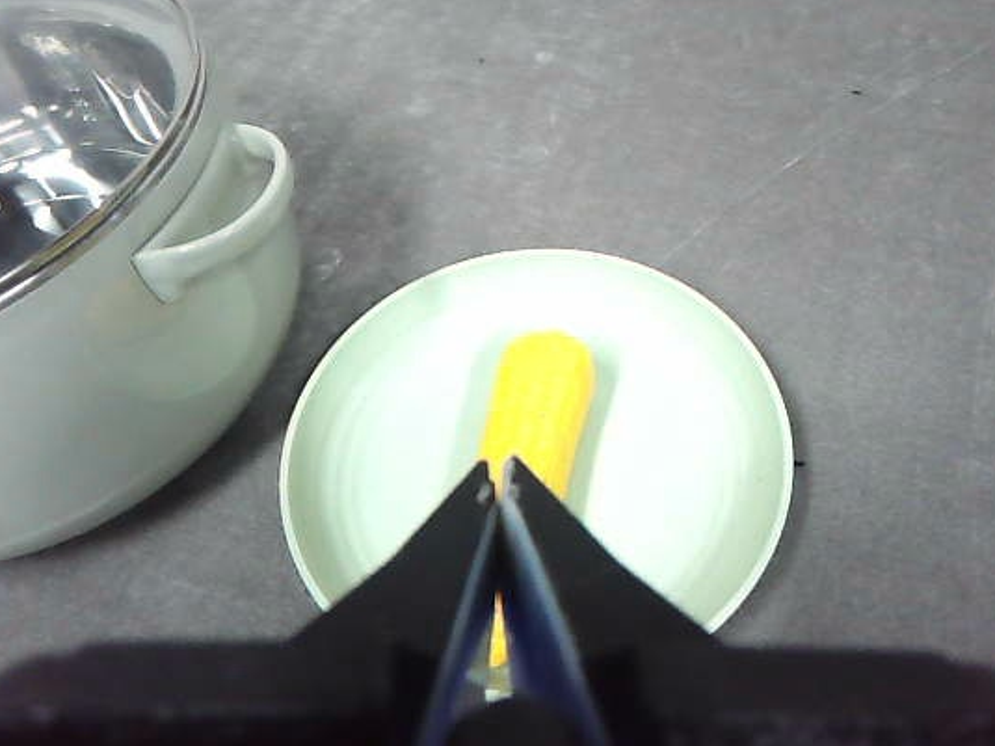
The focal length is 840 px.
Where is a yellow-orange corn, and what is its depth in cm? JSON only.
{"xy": [543, 400], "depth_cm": 32.6}
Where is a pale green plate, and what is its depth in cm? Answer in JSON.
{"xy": [690, 432], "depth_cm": 34.9}
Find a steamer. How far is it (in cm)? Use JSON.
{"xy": [97, 378], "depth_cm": 29.0}
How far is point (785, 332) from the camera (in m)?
0.382
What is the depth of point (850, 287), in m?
0.393
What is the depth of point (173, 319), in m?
0.304
